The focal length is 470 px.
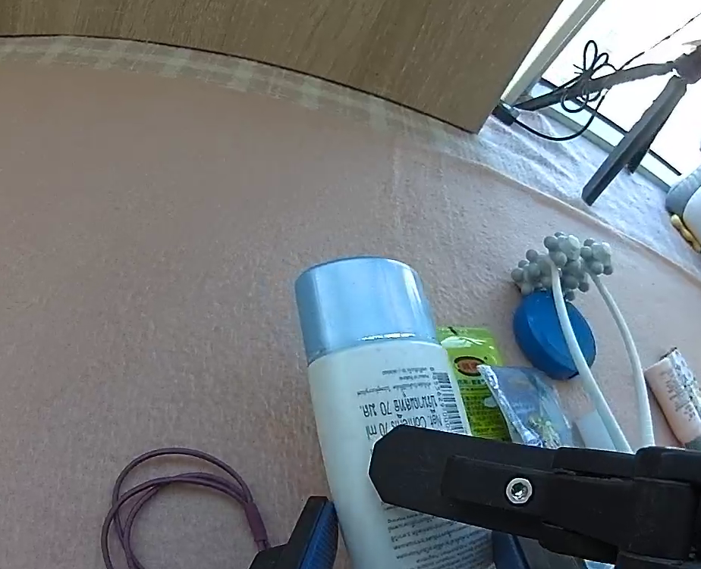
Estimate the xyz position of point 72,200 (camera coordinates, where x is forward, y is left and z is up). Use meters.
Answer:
(0.174, 0.119, 0.042)

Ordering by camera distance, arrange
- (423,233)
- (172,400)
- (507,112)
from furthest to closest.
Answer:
(507,112) > (423,233) > (172,400)

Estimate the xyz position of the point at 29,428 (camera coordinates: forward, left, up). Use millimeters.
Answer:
(115, 101, -37)

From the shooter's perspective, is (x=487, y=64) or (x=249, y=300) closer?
(x=249, y=300)

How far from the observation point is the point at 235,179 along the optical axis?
0.213 meters

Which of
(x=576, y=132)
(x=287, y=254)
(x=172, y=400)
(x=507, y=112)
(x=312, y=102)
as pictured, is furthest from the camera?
(x=576, y=132)

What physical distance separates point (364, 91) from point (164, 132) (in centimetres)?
15.7

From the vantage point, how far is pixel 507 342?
210 mm

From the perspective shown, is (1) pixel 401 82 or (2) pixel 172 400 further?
(1) pixel 401 82

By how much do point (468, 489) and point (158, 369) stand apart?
10.9cm

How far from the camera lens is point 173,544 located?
11.1cm

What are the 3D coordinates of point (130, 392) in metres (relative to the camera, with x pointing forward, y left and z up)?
(0.136, 0.071, -0.031)

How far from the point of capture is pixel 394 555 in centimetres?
9.0

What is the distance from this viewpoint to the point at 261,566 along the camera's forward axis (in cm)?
8.0

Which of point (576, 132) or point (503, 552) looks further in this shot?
point (576, 132)

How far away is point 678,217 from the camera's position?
459mm

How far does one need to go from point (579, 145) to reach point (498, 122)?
12.5 cm

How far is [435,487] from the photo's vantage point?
84 millimetres

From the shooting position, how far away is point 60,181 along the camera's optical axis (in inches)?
7.02

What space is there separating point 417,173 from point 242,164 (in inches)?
4.09

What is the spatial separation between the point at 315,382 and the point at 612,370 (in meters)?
0.195

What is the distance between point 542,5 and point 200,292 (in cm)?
29.7

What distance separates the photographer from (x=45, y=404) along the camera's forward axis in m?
0.122
